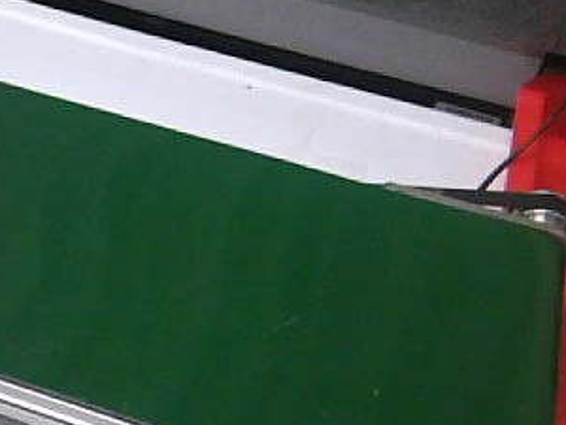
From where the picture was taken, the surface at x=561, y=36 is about 51.7cm away.
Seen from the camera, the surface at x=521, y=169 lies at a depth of 48.7cm.
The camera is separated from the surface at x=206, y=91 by 55.0cm.
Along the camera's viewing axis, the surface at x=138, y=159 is 39.1cm out.
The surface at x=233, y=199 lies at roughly 38.3cm from the camera.
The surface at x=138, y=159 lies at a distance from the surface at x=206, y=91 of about 16.7cm.
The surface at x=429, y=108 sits 57.0cm from the camera.
